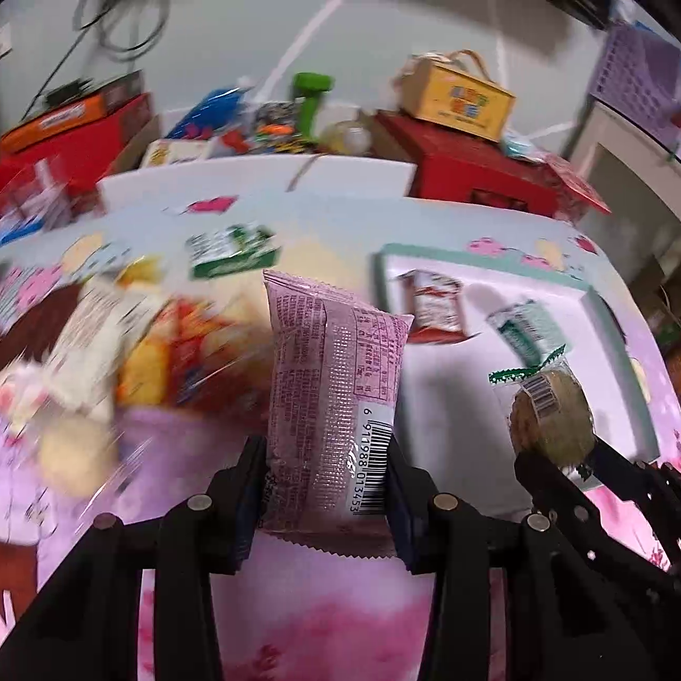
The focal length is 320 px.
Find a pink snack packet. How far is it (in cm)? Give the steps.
Location: (330, 387)
Edge pixels: (269, 410), (394, 419)
Size in the image = sqrt((394 - 269)**2 + (419 - 410)**2) = 125 px
Real size ~ 4.1 cm
Distance = focal length * real size / size in the image = 320 * 4.1 / 125 = 10.5 cm
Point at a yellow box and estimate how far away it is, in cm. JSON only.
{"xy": [461, 105], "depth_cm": 42.5}
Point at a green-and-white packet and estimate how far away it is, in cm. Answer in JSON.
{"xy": [232, 254], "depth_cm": 25.0}
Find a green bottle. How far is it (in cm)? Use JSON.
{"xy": [312, 99], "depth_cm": 45.7}
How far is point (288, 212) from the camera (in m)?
0.326
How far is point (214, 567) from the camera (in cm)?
6.3
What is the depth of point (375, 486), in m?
0.098
